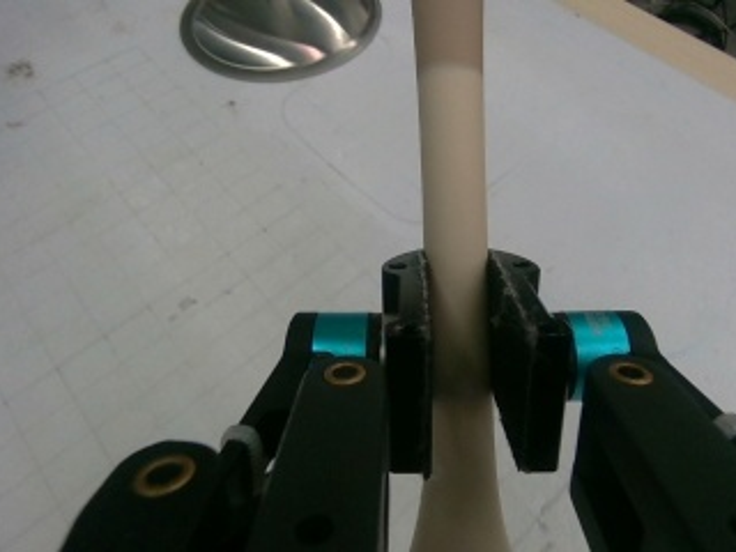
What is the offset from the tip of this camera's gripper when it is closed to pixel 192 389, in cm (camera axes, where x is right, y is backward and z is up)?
(-9.7, -12.3, -4.4)

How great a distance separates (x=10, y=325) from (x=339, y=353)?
0.244 m

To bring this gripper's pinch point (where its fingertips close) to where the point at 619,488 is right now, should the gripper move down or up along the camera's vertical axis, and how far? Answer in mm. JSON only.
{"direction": "down", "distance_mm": 18}

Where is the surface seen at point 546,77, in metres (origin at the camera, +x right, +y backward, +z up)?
(0.121, -0.330, 0.135)

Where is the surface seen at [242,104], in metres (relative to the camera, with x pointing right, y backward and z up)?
(-0.081, -0.330, 0.112)

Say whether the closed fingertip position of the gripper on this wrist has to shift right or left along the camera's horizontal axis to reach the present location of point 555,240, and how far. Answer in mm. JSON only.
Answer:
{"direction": "right", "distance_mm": 84}

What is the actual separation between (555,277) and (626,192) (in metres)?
0.076

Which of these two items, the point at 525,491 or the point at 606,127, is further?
the point at 606,127

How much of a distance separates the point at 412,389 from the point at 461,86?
0.185ft

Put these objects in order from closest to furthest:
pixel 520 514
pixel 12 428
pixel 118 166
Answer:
pixel 520 514, pixel 12 428, pixel 118 166

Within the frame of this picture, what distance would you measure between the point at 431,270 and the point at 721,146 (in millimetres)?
290

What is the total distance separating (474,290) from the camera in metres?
0.098

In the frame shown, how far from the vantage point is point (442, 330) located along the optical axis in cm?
9.9

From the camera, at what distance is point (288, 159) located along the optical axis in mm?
303

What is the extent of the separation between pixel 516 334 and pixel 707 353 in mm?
203

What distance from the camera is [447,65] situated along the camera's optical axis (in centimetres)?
9.2

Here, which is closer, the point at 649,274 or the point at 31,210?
the point at 649,274

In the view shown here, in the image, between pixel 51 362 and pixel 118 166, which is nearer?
pixel 51 362

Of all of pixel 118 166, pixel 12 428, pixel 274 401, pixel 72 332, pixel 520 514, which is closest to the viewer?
pixel 274 401

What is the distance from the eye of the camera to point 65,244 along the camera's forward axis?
0.920 ft

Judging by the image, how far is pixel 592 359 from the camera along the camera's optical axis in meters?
0.075

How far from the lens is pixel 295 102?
12.95 inches

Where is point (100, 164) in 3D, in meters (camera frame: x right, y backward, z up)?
(-0.160, -0.310, 0.067)

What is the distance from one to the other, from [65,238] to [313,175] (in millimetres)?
139

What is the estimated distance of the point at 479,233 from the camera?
9.8 cm

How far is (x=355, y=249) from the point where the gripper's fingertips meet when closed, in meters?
0.160

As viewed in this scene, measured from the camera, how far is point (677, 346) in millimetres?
229
